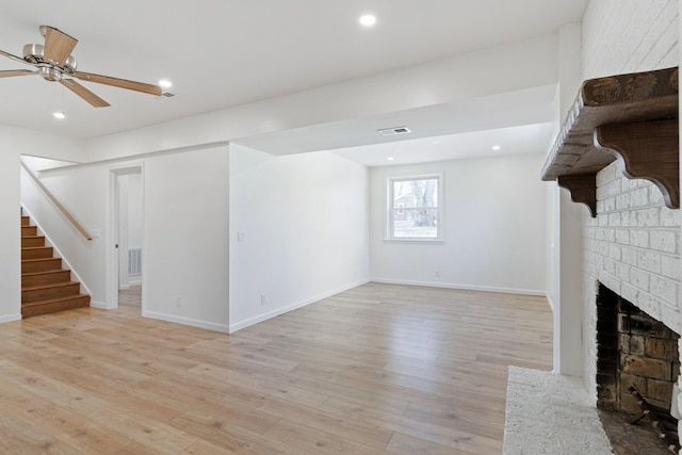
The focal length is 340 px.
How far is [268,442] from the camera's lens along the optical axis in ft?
6.53

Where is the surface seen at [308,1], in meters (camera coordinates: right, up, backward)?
(-0.20, 1.41, -2.14)

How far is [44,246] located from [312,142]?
5.33 metres

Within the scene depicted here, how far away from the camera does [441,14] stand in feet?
7.46

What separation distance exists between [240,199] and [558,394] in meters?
3.64

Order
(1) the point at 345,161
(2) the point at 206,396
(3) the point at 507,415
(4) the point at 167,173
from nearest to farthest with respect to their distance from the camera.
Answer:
(3) the point at 507,415 → (2) the point at 206,396 → (4) the point at 167,173 → (1) the point at 345,161

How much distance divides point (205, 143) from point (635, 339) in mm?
4331

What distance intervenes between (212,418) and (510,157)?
6.28 meters

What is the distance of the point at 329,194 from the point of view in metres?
6.22

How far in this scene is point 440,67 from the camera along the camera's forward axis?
2.89 metres

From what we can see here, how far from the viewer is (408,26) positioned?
2402 mm

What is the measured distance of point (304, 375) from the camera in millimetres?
2893

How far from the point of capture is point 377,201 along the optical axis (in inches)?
304

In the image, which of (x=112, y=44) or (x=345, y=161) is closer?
(x=112, y=44)

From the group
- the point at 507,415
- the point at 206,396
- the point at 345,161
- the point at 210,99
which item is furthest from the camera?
the point at 345,161

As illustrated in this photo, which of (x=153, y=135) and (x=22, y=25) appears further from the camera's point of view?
(x=153, y=135)

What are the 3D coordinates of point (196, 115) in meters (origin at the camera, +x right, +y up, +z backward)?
(-1.78, 1.38, -4.25)

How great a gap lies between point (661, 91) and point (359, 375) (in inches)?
104

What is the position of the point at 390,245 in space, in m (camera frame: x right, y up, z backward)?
(1.09, -0.40, -7.57)

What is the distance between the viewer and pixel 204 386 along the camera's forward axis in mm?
2693

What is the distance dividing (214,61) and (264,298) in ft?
9.67

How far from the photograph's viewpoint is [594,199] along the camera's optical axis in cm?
212

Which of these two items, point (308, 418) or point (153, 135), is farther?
point (153, 135)
